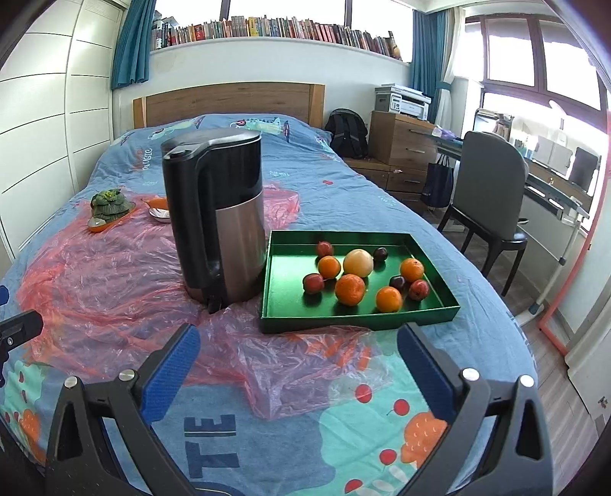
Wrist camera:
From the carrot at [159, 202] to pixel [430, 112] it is 215.0 cm.
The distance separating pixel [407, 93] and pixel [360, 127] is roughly 51.1 cm.
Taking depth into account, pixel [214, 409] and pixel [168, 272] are 26.2 cm apart.
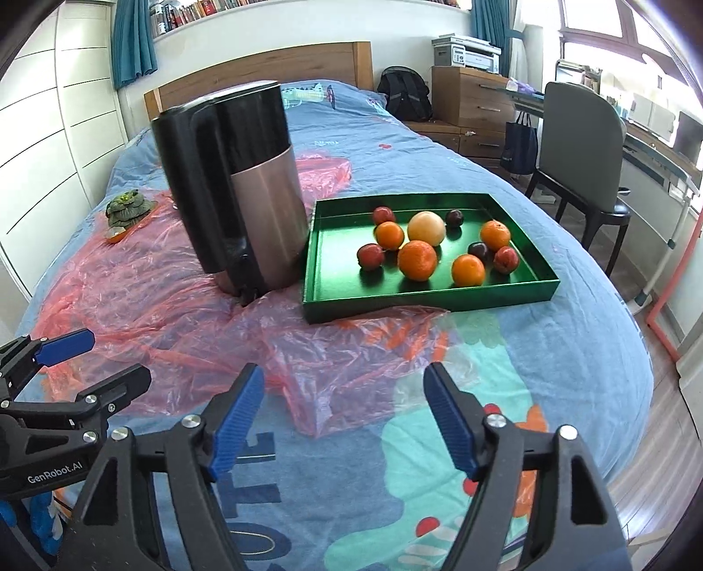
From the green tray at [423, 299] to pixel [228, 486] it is 25.0 cm.
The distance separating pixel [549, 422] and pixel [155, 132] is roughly 38.6 cm.
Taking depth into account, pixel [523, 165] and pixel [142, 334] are 193.3 cm apart.
